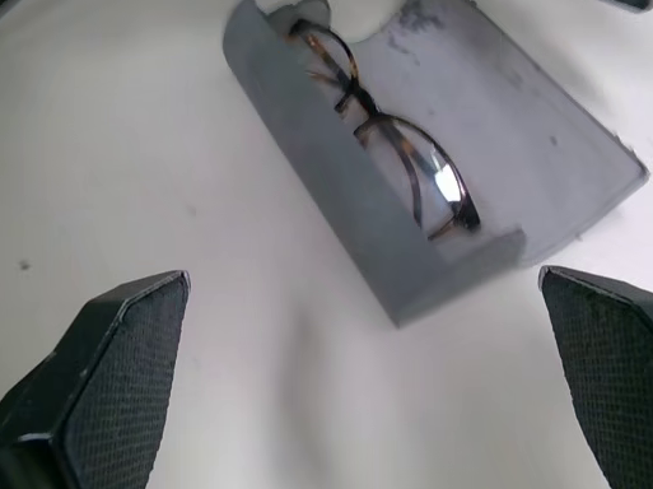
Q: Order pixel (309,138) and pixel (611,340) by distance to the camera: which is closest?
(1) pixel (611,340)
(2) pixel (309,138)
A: (1) pixel (611,340)
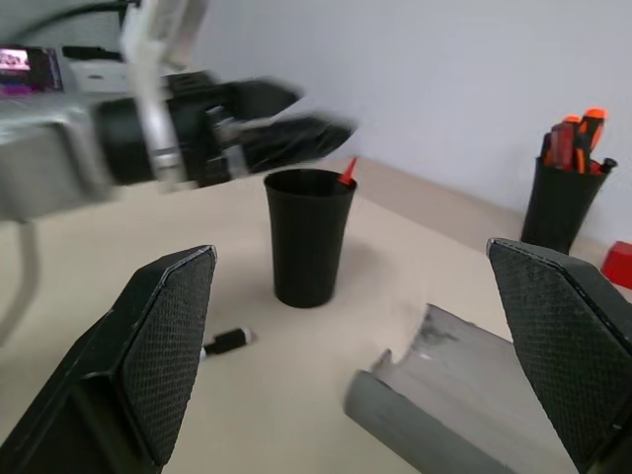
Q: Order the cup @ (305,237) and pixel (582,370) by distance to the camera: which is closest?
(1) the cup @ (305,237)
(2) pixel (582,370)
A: (2) pixel (582,370)
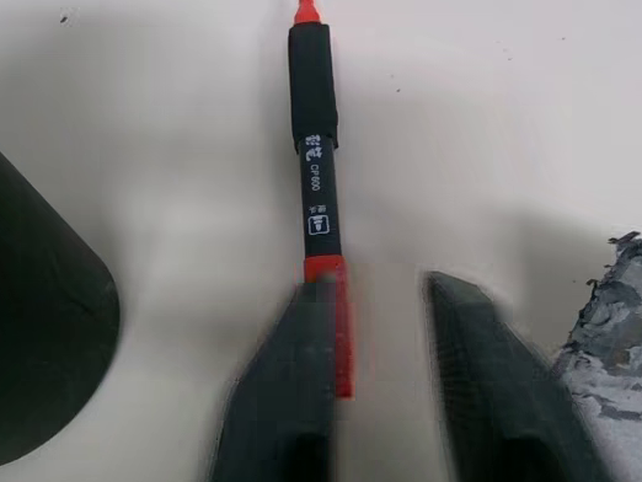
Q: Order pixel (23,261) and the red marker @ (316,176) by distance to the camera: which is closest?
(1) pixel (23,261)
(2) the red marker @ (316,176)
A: (1) pixel (23,261)
